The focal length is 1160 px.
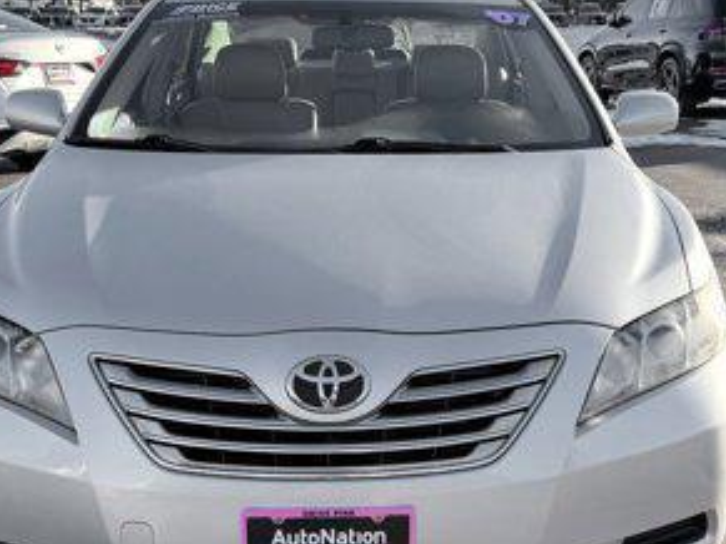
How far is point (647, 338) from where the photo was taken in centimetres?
248

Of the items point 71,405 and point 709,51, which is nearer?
point 71,405

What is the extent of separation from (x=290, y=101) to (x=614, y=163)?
1.10 meters

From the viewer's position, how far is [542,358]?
233cm

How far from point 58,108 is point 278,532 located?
242 centimetres

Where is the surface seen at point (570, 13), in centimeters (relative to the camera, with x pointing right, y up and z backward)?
(840, 1048, -4715)

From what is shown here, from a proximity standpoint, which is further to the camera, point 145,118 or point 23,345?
point 145,118

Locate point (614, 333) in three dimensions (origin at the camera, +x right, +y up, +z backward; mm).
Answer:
(526, -127, -2426)

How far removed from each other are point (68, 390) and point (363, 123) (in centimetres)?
166

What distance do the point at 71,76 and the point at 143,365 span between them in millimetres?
7044

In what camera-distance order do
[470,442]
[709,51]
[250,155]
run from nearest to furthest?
[470,442] → [250,155] → [709,51]

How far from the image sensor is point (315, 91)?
3939mm

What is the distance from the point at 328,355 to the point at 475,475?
0.37 meters

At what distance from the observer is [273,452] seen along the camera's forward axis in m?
2.25

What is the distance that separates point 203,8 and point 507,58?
1.10 metres

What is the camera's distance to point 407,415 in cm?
226

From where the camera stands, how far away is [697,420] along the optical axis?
2.44 m

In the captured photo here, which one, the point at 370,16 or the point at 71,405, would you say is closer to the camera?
the point at 71,405

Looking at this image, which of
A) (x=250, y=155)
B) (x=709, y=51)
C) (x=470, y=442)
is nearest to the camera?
(x=470, y=442)

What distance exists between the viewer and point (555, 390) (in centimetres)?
231

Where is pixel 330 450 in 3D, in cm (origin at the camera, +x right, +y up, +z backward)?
(-6, -34, -224)

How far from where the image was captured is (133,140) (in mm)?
3586

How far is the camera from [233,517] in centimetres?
221
